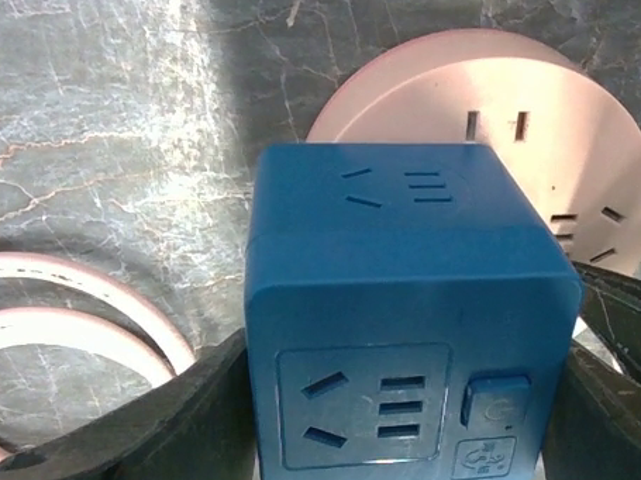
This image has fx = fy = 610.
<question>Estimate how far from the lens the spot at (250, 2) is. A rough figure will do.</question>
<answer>6 inches</answer>
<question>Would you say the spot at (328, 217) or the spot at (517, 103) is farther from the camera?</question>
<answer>The spot at (517, 103)</answer>
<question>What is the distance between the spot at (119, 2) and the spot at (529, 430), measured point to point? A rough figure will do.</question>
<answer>5 inches</answer>
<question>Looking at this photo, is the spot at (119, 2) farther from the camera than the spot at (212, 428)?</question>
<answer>Yes</answer>
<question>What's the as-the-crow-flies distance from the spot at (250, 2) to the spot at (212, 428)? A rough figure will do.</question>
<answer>4 inches</answer>
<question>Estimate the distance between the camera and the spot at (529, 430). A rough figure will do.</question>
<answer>5 inches</answer>
